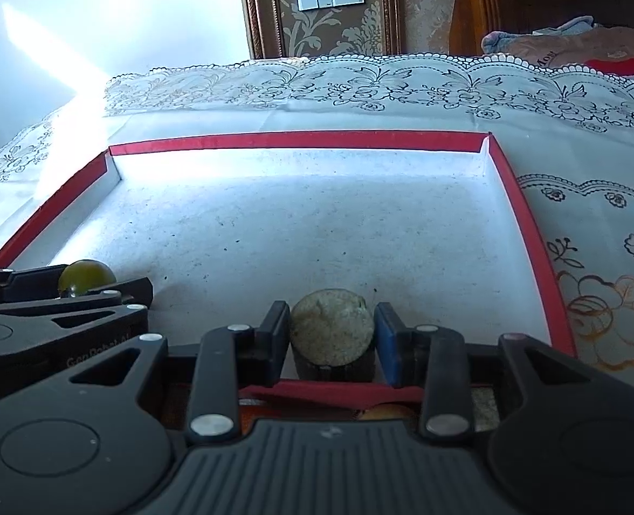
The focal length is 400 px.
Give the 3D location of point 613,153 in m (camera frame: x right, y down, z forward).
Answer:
(0.269, -0.087, 0.283)

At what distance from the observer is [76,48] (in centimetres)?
68.0

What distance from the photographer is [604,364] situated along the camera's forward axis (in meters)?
0.148

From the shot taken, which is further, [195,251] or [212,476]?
[195,251]

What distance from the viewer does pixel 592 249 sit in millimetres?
203

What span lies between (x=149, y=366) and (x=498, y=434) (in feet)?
0.214

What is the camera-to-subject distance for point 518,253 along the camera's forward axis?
19.6 cm

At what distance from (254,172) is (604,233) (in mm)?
255

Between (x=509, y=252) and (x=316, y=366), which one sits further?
(x=509, y=252)

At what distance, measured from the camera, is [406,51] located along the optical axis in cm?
102.0

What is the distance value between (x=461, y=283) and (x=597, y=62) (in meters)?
1.071

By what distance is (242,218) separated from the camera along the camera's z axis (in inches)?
10.41

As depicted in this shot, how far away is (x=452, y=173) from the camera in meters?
0.269

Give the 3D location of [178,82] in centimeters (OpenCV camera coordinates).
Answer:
(-22.3, -27.1, 56.8)

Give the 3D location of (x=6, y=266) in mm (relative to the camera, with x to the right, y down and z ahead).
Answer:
(-212, 13, 215)

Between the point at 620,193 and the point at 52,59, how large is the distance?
1000 mm

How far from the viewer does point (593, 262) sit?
197 mm

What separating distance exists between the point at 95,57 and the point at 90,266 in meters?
0.770

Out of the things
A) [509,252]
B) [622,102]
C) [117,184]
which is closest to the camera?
[509,252]

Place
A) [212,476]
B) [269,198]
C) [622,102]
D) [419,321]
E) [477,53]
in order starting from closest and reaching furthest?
[212,476] < [419,321] < [269,198] < [622,102] < [477,53]

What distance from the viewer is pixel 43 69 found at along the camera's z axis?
66.7 cm

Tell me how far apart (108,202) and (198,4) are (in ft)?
2.151

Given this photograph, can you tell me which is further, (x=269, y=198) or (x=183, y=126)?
(x=183, y=126)
